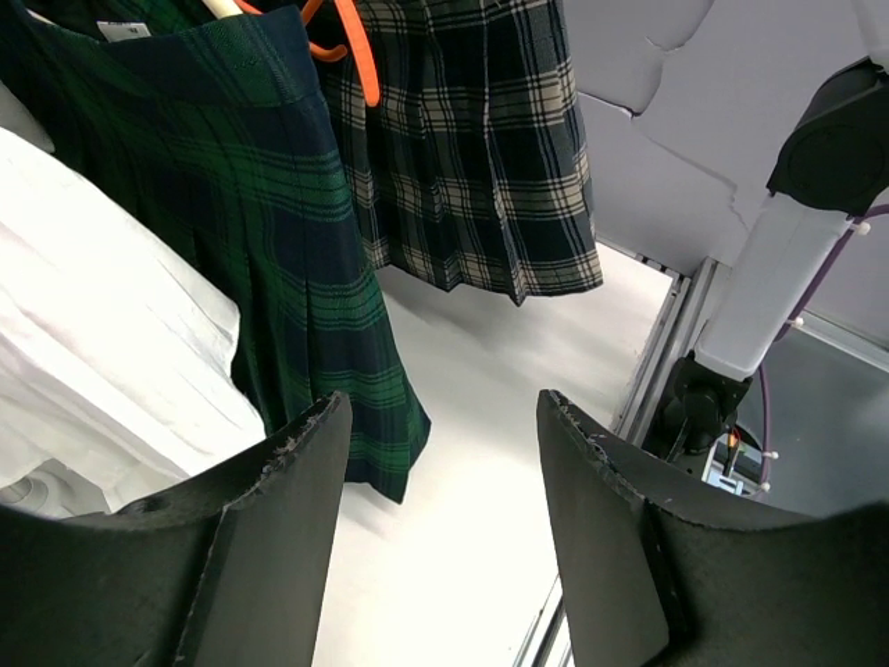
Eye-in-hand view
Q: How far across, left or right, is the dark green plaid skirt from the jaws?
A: Left 0.154 m
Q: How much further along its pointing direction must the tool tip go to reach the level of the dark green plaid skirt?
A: 0.214 m
